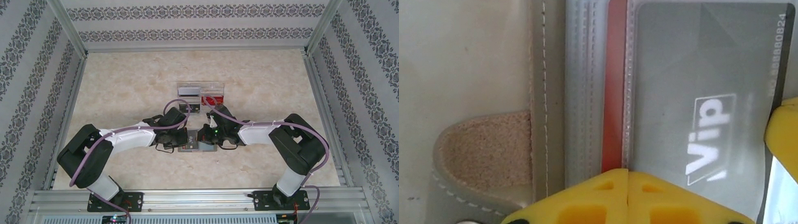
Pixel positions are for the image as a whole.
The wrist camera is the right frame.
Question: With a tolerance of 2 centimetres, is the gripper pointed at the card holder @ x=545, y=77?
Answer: No

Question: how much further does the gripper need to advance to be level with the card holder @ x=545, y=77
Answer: About 0.8 centimetres

